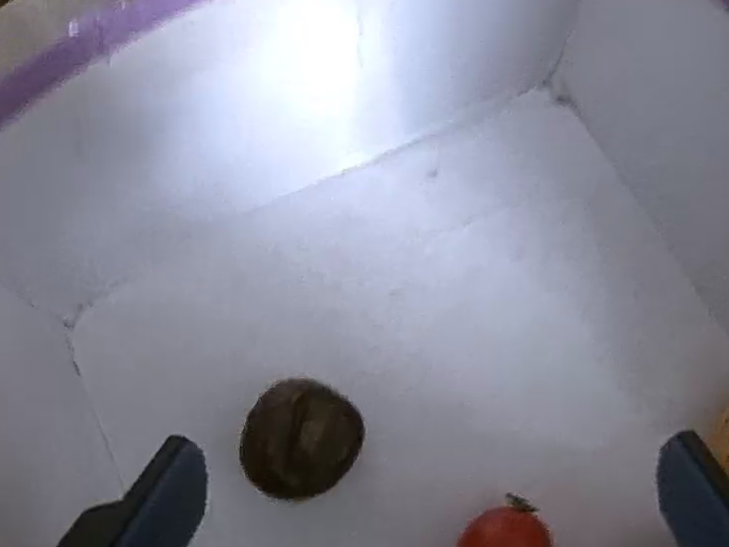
Input: In the picture, would the dark brown round fruit at (301, 440) be moved right or left to get to the white purple-rimmed box at (487, 92)?
(A) right
(B) left
Output: (A)
Input: Would the robot find the dark brown round fruit at (301, 440) narrow enough for its fingers, which open to 0.84 inches?
(A) No
(B) Yes
Output: (A)
Input: The dark brown round fruit at (301, 440) stays where it is. Does the white purple-rimmed box at (487, 92) need to move up or down in the image to get there?
(A) down
(B) up
Output: (A)
